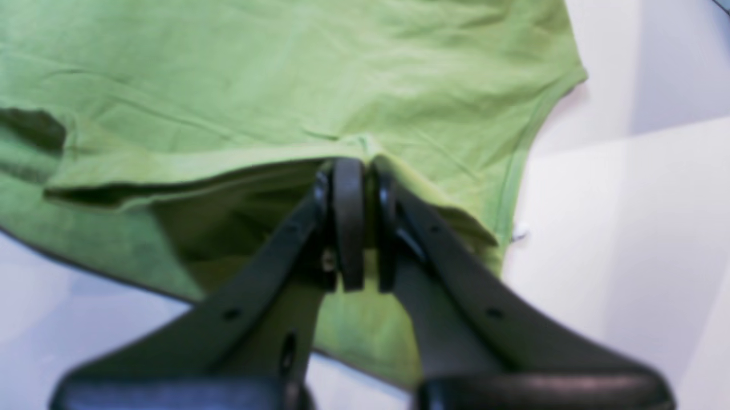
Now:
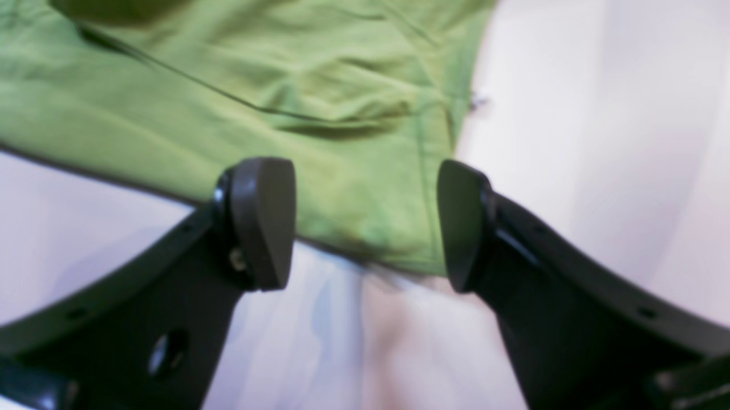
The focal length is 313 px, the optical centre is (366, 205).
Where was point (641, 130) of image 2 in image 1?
[672, 263]
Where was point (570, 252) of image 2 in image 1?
on the gripper
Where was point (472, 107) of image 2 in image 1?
[512, 240]
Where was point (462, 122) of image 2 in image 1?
[505, 253]
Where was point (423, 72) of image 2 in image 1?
[466, 206]
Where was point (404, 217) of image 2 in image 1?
hidden
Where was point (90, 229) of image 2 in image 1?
hidden
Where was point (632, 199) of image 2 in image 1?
[666, 331]
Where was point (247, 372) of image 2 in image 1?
out of view
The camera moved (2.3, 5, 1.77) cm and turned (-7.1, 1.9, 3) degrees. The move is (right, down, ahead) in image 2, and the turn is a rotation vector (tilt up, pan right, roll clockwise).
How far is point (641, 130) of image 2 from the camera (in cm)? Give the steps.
Same point in image 1: (672, 263)
Lens distortion: small
Without the rotation = (672, 263) rotated by (7.1, -1.9, -3) degrees = (650, 207)
Shift in y = 207 − 130 = 77 px
Pixels from centre = 207 − 205 = 2 px
Depth = (focal length × move down − pixels from centre × move ahead) ÷ shift = (313 × 5 − 2 × 1.77) ÷ 77 = (1565 − 3.54) ÷ 77 = 1561.46 ÷ 77 = 20.3 cm
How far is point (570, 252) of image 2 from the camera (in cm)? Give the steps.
Same point in image 1: it moves with the camera, so can't triangulate
Depth ≈ 6.6 cm
